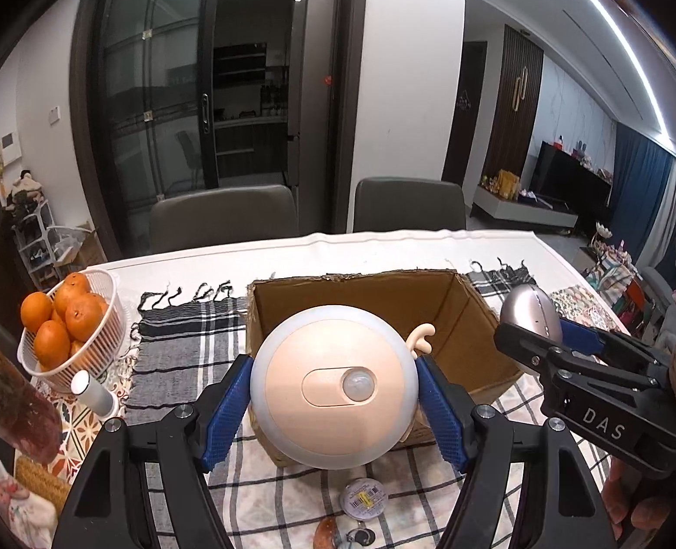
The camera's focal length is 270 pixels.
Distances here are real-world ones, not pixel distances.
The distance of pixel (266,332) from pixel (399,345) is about 8.5 in.
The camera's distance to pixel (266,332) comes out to 11.4 in.
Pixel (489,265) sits 23.3 in from the camera.
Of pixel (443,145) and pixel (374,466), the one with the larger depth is pixel (443,145).
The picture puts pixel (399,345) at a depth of 4.1 in.
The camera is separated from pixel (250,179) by 116.3 in.
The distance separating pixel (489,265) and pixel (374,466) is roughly 21.3 in.
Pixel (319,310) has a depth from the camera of 4.4 in.
